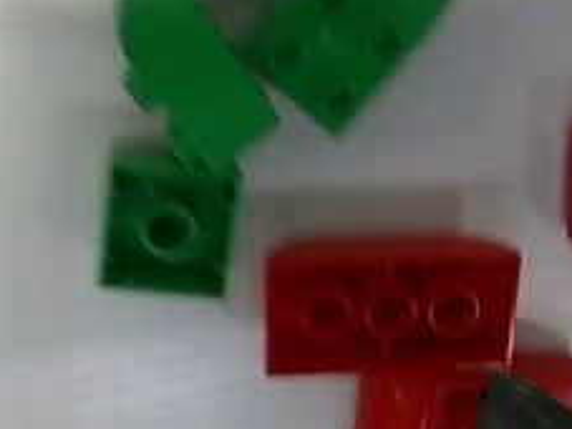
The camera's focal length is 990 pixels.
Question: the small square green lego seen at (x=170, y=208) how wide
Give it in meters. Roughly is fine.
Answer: Around 0.03 m

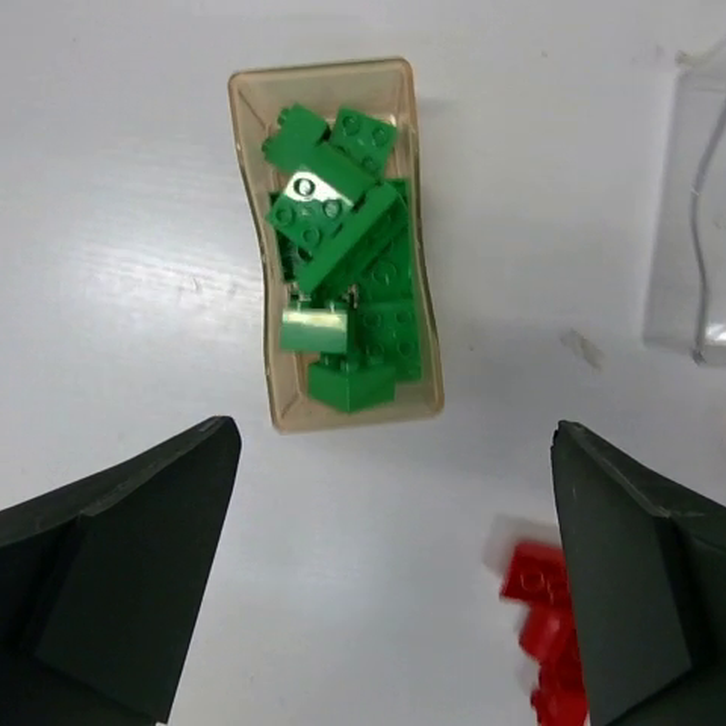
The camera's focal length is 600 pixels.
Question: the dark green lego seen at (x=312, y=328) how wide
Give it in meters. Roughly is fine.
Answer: Around 0.02 m

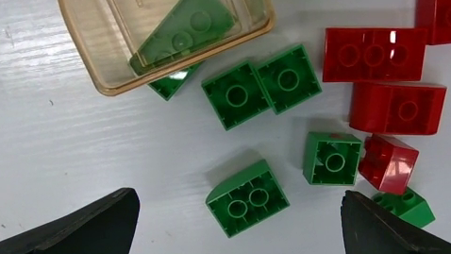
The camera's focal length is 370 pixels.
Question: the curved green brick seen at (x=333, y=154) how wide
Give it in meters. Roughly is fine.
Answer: Around 0.04 m

